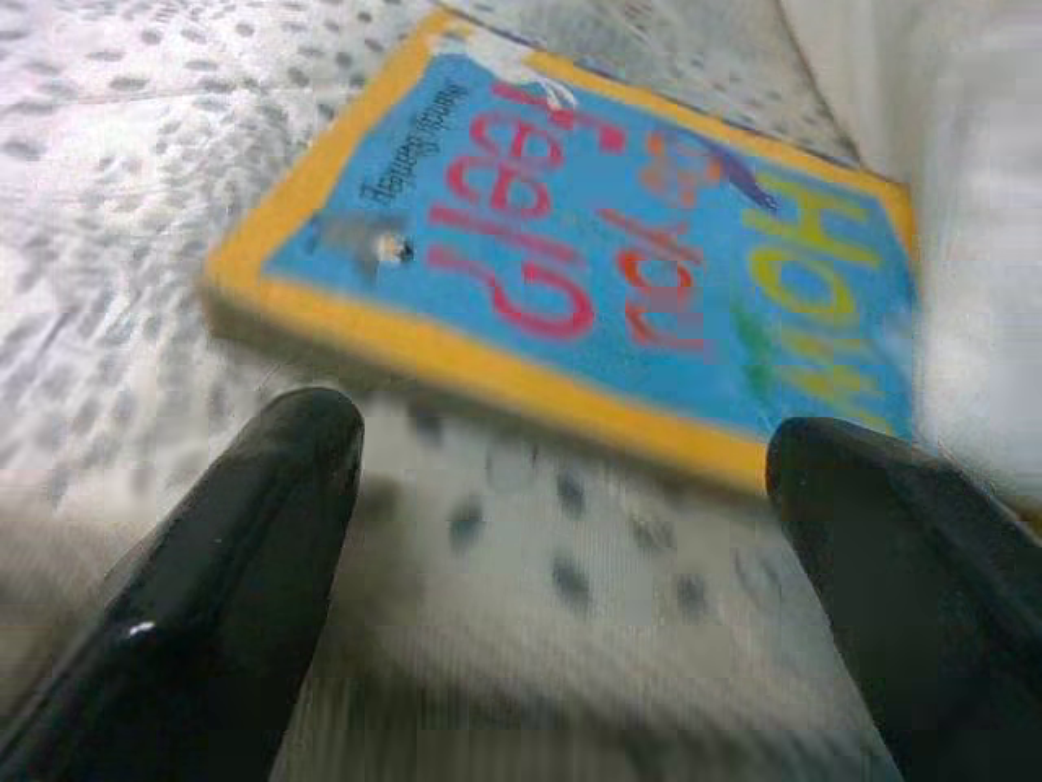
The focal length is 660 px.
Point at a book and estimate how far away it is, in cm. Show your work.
Position in the image: (523, 235)
Edges: (299, 160), (906, 347)
Span in the image = √((906 − 299)² + (347 − 160)²) = 635 px
Real span ≈ 15.3 cm
Distance = focal length × real span ÷ span in the image = 660 × 15.3 ÷ 635 = 15.9 cm
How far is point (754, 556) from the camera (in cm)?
11.8
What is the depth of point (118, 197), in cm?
14.3
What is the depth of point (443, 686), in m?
0.099
